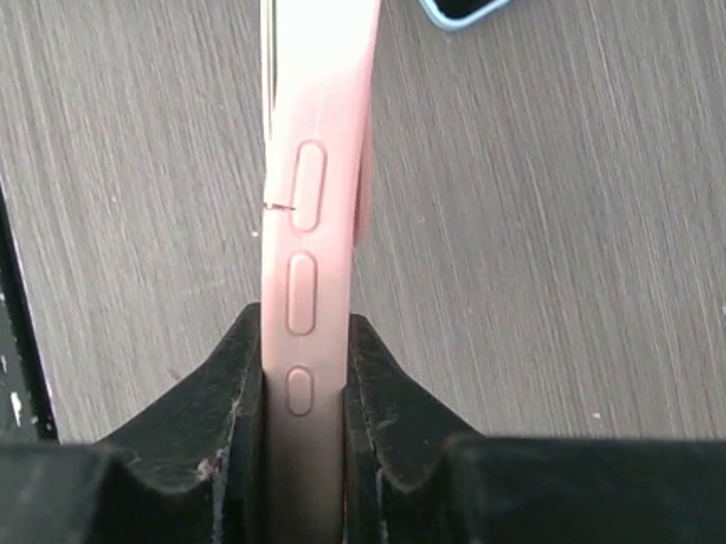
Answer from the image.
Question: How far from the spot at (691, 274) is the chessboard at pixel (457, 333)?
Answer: I can't see the chessboard here.

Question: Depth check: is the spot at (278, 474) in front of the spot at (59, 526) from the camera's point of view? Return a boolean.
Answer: False

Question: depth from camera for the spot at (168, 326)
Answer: That's 15.4 in.

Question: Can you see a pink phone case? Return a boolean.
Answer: True

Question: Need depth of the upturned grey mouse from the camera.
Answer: This photo doesn't show any upturned grey mouse.

